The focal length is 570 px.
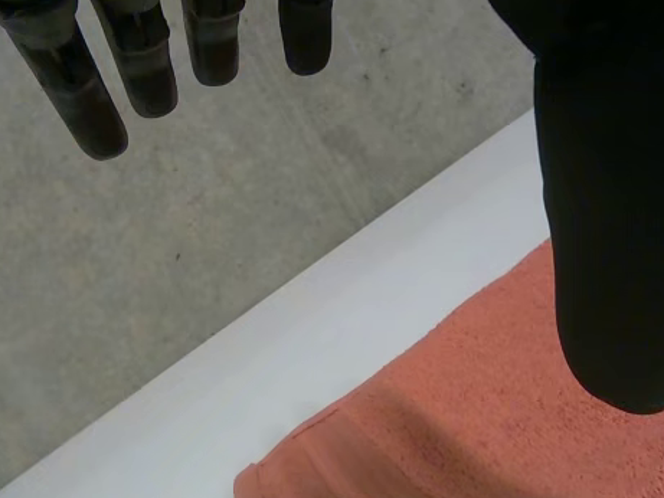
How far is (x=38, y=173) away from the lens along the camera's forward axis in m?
0.594

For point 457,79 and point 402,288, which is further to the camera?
point 457,79

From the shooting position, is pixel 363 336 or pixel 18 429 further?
pixel 18 429

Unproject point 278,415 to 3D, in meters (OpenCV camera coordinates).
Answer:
(-0.037, 0.115, 0.383)

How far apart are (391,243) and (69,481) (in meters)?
0.383

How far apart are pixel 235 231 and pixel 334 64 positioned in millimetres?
232

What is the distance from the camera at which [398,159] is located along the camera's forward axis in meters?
0.726

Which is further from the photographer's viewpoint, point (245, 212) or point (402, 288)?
point (245, 212)

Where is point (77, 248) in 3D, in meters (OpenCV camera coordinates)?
(-0.277, 0.000, 0.610)

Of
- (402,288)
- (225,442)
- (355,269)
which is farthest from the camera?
(355,269)

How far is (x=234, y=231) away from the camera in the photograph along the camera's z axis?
2.180ft

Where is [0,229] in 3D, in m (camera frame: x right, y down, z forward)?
(-0.345, -0.020, 0.585)

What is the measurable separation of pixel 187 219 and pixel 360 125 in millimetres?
239

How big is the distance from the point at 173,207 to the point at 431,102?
1.144 feet

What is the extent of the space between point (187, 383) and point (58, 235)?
0.711 ft

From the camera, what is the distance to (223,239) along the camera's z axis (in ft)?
2.169

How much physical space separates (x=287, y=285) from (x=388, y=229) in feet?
0.447

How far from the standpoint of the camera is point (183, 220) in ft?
2.115

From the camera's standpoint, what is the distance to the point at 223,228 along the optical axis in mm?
661

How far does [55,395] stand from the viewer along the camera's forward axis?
0.611 meters

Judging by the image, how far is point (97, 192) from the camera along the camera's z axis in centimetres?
61.4

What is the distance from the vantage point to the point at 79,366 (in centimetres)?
61.8

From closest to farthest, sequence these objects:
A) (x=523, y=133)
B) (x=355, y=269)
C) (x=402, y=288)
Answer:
1. (x=402, y=288)
2. (x=355, y=269)
3. (x=523, y=133)
